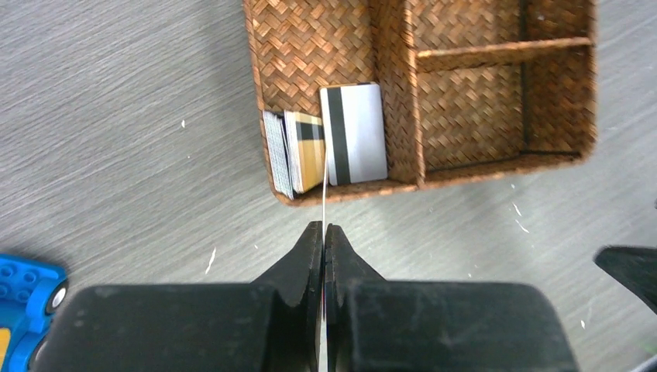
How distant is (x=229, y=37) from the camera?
28.1 cm

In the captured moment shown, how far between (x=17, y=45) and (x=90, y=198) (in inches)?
4.98

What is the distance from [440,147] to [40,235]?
0.36 m

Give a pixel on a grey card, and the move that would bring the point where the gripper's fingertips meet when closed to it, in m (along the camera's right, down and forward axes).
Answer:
(355, 133), offset (0.027, -0.066, 0.151)

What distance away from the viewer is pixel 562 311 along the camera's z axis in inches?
14.94

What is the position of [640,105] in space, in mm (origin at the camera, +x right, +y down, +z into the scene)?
(341, -88, 362)

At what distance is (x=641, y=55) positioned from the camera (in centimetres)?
35.4

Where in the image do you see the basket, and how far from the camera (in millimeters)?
(465, 117), 327 millimeters

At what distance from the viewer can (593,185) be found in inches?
14.36

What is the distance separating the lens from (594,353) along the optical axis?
39.6cm

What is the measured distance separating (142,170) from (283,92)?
137 mm

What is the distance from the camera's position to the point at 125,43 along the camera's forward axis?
268 mm

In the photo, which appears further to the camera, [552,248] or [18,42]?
[552,248]

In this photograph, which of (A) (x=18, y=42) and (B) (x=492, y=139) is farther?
(B) (x=492, y=139)

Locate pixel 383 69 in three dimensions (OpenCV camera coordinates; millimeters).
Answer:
(47, -99, 281)

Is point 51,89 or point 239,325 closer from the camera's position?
point 239,325

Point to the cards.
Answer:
(325, 143)

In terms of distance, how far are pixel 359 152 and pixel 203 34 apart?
16.5 centimetres

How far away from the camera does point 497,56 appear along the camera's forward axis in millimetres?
275

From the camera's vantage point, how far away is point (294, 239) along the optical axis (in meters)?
0.31
